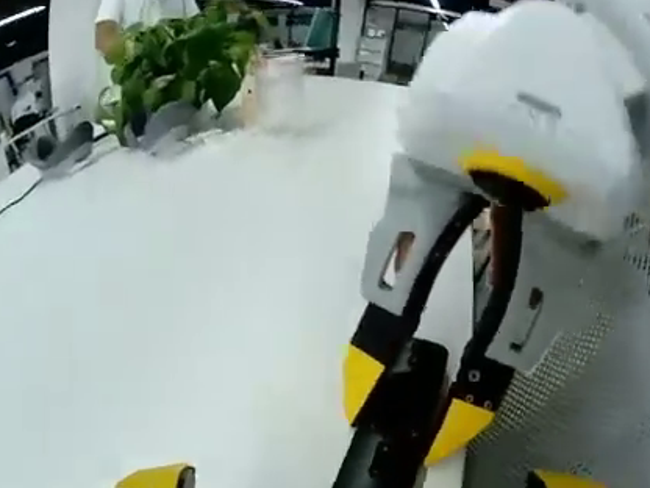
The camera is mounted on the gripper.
From the camera, how far is the point located at 177,63?
Roughly 48.3 cm.
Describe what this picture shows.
A grey, black and yellow gripper is beside a fluffy white object at the edge of a white table, with a green leafy plant and a person in the background.
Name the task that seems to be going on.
Handling a fluffy white object
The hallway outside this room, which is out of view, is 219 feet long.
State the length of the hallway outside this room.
The hallway is 219 feet long.
Is the white table located at 130,313 located more distant from the camera compared to point 338,89? Return a boolean.
False
depth of point 353,35
It's about 423.2 cm away.
From this vantage point, how far off is point 219,349?
Depth: 21.2 cm.
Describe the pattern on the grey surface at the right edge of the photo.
It is covered in a mesh-like pattern of many small holes.
